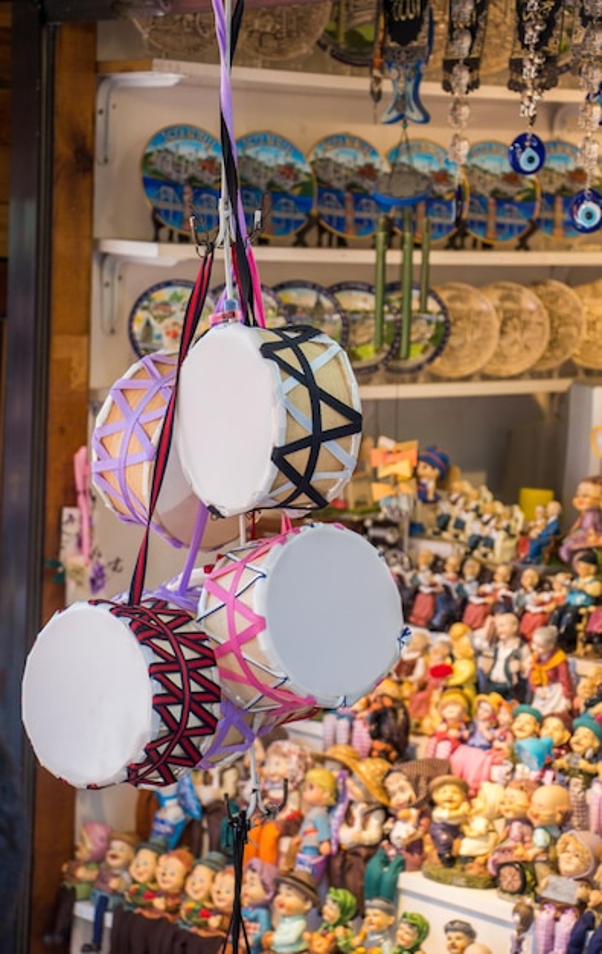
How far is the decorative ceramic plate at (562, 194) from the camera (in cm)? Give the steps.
Opposite edges: (565, 141), (554, 239)
Real span ≈ 19.8 cm
Span in the image = √((565 - 554)² + (239 - 141)²) = 99 px
Focal length ≈ 1650 px
Distance = focal length · real span / span in the image = 1650 · 19.8 / 99 = 330.0 cm
